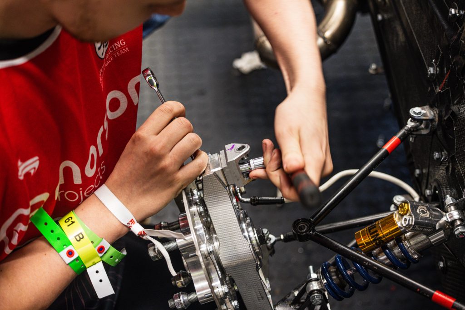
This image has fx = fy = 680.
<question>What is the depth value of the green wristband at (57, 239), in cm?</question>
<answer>74.0 cm.</answer>
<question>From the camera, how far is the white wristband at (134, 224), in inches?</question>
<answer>30.0 in.</answer>
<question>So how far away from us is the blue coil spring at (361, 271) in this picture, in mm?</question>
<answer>785 mm.</answer>
